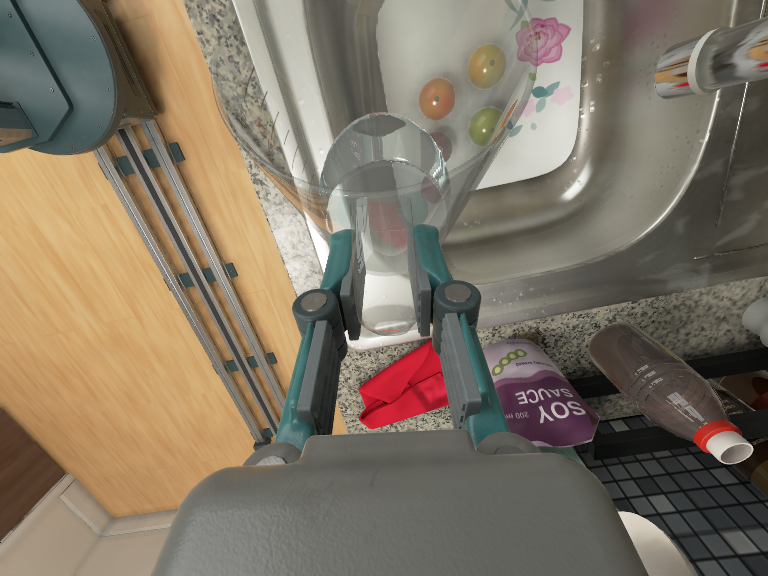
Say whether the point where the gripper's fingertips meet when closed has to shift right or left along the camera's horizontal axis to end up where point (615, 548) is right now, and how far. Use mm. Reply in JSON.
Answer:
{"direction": "right", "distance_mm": 30}

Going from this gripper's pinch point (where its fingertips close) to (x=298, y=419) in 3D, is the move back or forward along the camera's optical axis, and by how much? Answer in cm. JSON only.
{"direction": "back", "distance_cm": 5.7}

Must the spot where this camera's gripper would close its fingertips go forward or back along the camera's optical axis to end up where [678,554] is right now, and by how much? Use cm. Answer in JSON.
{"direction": "forward", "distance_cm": 5.7}

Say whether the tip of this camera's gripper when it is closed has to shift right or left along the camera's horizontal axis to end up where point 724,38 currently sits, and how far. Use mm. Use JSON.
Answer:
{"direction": "right", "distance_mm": 137}

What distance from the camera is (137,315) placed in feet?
4.519

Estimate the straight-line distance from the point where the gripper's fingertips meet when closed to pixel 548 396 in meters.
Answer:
0.273

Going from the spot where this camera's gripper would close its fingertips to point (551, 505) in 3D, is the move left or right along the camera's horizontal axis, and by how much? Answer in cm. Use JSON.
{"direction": "right", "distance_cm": 2.3}

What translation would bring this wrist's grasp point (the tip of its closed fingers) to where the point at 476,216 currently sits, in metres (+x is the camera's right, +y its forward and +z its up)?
(0.138, 0.343, 0.099)

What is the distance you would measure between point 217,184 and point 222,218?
0.123 meters

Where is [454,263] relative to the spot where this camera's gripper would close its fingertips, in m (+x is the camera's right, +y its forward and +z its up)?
(0.091, 0.281, 0.024)

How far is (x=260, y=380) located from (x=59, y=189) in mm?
1057

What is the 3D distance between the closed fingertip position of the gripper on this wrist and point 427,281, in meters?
0.031

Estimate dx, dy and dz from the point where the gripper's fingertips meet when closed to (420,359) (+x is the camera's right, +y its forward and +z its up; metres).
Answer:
(0.044, 0.255, -0.096)

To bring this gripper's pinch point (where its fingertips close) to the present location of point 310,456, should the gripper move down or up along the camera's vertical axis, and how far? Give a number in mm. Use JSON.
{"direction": "down", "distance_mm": 39}

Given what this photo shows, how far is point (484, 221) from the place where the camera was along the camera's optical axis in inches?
18.77

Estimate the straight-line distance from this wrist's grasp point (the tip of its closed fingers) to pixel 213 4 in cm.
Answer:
29.2

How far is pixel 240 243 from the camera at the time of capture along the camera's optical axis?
1.240m

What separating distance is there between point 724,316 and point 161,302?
166.1cm

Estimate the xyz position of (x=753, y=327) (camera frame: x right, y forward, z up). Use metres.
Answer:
(0.432, 0.374, -0.046)

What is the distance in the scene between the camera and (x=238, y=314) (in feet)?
4.375
